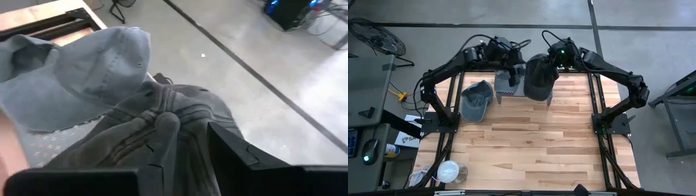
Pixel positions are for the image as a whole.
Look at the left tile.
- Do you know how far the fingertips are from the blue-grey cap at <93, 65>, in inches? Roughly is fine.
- Roughly 7 inches
